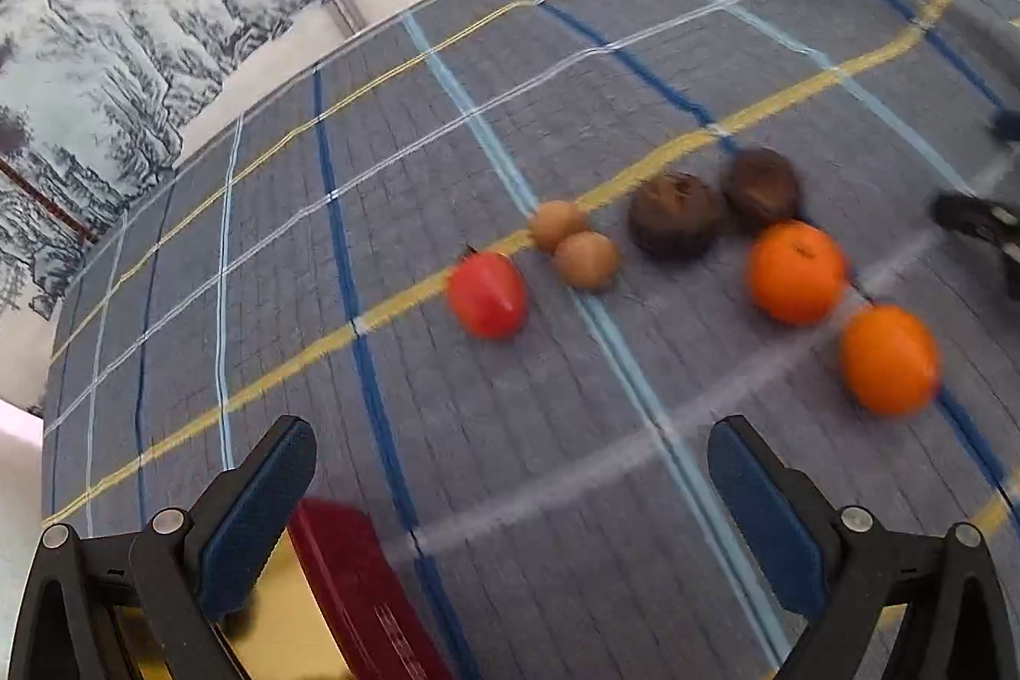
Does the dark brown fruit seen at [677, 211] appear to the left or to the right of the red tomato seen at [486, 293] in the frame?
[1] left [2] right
[2] right
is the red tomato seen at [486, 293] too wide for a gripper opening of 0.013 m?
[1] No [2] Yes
[2] Yes
